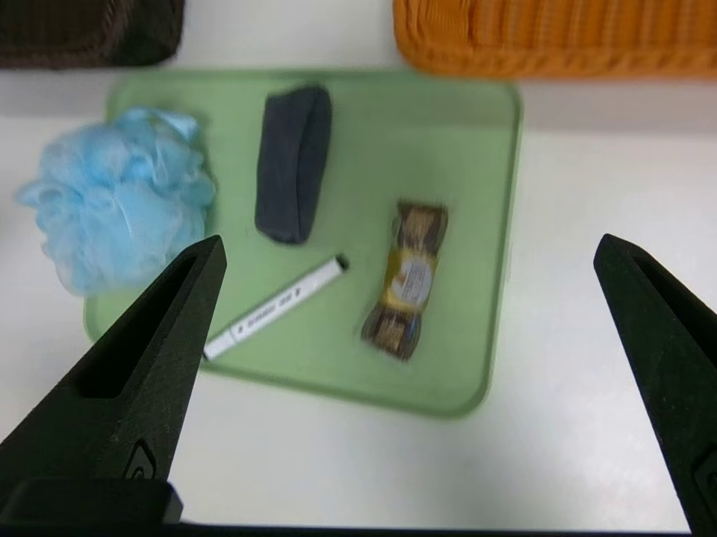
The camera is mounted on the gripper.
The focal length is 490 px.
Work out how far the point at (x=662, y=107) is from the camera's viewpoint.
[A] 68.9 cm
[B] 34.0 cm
[B] 34.0 cm
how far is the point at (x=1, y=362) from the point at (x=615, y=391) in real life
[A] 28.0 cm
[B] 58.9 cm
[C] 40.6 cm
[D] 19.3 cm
[B] 58.9 cm
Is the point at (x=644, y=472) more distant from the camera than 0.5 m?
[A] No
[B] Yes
[A] No
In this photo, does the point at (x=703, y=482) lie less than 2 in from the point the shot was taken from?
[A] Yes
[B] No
[B] No
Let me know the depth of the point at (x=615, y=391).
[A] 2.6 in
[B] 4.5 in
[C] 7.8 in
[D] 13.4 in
[D] 13.4 in
